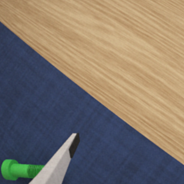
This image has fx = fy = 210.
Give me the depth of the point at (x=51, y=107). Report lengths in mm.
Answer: Approx. 186 millimeters.
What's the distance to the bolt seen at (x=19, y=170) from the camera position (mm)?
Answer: Approx. 169 millimeters.
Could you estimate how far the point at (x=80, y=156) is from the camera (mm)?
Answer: Approx. 172 millimeters.
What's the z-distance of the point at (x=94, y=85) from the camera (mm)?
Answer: Approx. 178 millimeters.
